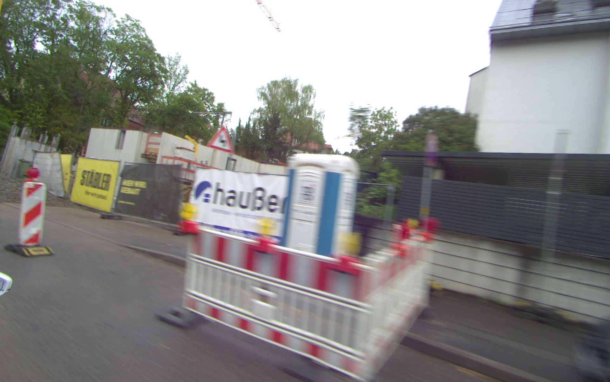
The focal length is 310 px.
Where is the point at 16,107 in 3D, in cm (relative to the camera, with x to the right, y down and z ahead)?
(-2550, -779, 2761)

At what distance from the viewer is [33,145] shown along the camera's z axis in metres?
18.4

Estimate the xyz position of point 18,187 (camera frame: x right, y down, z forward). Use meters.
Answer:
(-10.76, -0.45, 11.71)

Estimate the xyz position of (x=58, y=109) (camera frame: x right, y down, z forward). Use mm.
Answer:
(-21770, -7610, 27525)

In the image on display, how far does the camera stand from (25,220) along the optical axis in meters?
8.38

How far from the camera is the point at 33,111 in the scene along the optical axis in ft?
84.9

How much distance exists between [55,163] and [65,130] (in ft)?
63.5

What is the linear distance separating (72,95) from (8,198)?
72.8 feet

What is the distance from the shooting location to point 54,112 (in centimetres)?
2711

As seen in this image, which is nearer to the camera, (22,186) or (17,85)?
(22,186)

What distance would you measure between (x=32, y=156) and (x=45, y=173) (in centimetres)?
678

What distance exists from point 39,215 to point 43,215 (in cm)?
11

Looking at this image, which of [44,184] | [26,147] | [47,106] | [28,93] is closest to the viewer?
[44,184]

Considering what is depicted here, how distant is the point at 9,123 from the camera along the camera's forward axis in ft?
75.1

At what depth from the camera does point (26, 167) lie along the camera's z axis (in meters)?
17.3

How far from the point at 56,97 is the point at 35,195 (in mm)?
21222

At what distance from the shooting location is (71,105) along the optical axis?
2903 cm

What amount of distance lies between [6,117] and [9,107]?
14.6 ft

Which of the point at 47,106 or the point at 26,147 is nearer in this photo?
the point at 26,147

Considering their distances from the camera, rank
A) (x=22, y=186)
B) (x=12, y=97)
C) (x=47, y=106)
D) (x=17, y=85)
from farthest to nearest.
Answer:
1. (x=12, y=97)
2. (x=47, y=106)
3. (x=17, y=85)
4. (x=22, y=186)

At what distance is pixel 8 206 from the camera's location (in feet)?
33.8

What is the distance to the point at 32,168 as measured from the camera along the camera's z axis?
1692 centimetres

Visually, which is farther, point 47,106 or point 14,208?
point 47,106
